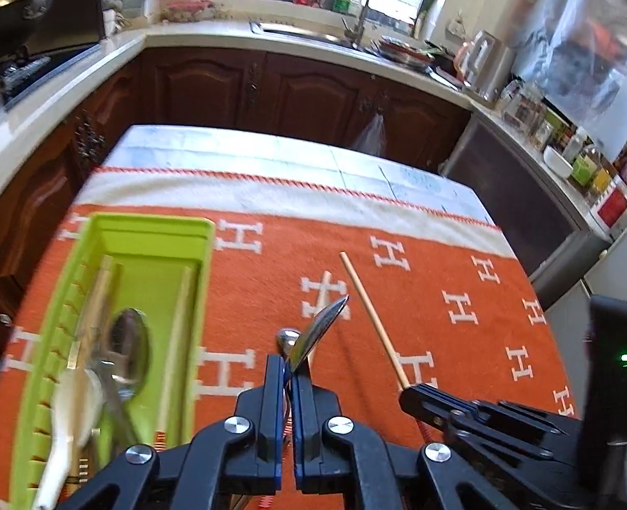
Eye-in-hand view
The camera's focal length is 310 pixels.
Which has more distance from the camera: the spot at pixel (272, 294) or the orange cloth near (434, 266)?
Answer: The orange cloth near (434, 266)
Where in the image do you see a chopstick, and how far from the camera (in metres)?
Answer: (175, 342), 0.221m
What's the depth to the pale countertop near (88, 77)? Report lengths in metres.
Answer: 0.359m
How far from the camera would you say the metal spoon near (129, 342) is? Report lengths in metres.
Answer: 0.187m
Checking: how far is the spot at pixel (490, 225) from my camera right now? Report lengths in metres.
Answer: 0.510m
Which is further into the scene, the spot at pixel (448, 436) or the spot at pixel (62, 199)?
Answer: The spot at pixel (62, 199)
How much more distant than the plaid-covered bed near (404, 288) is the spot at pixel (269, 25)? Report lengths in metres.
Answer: Not in this picture
